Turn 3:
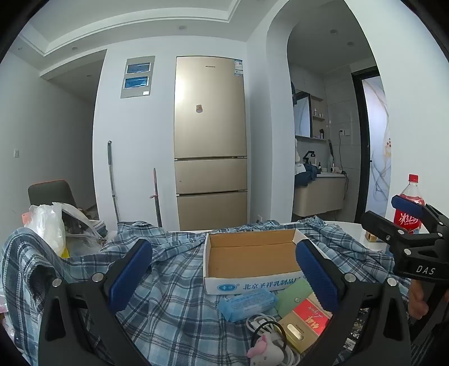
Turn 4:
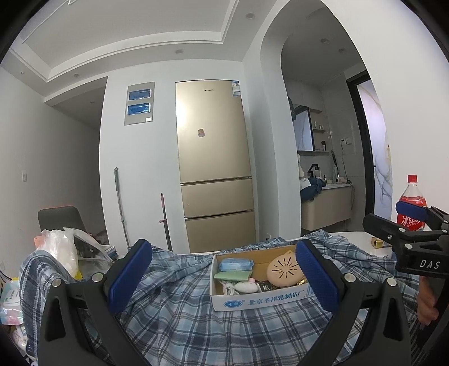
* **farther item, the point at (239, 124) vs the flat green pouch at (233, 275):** the point at (239, 124)
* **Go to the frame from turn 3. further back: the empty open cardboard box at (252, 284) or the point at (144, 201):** the point at (144, 201)
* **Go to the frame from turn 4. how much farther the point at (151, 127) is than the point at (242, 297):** 1345 mm
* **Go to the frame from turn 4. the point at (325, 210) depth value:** 1506 mm
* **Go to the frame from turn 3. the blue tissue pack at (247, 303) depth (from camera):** 203 mm
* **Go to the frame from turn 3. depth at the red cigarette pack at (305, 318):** 149 mm
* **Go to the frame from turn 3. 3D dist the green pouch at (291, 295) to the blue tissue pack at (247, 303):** 77 mm
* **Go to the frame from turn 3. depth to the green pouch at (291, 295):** 221 mm
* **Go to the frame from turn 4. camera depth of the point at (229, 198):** 1260 mm
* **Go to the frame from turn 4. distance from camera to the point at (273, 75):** 1374 mm
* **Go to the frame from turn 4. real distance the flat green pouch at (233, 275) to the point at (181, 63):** 2182 mm
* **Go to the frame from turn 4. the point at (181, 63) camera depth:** 1611 mm
